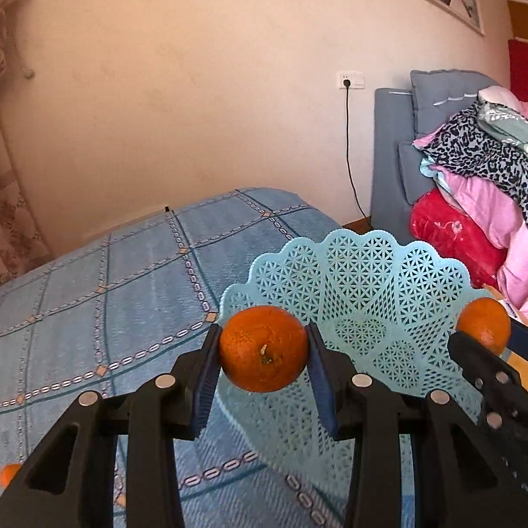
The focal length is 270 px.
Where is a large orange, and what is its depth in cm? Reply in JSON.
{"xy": [262, 344], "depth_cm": 9.6}
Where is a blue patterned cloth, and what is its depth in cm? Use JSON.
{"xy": [104, 317], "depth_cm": 26.0}
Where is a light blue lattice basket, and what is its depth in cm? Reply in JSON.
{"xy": [385, 304], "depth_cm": 22.8}
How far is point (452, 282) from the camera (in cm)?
18.8
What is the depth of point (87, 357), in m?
0.218
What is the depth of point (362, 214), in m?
1.531
